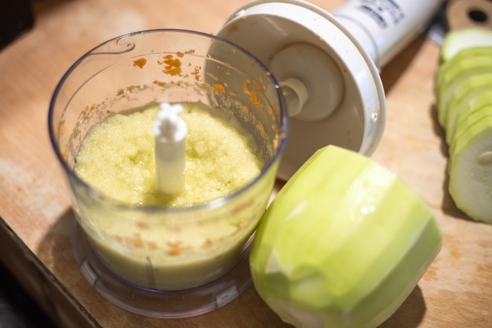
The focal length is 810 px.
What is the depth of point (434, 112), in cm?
54.5
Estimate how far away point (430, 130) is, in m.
0.534
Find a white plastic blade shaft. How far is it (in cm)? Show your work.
Location: (170, 149)
Opposite edges: (169, 104), (170, 193)
Size in the image = sqrt((170 - 169)**2 + (193 - 104)**2) = 89 px
Actual size ~ 4.3 cm
Distance = focal length * actual size / size in the image = 810 * 4.3 / 89 = 39.1 cm
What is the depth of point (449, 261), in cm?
46.3
